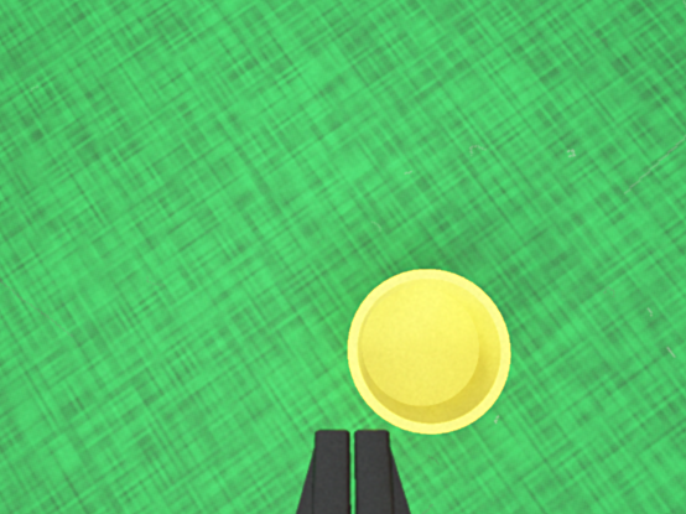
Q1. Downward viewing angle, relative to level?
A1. 85°

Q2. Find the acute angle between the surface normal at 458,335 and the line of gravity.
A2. 0°

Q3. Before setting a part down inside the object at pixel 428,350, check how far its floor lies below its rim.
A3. 0.020 meters

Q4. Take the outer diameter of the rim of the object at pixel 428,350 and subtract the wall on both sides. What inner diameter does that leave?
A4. 0.042 meters

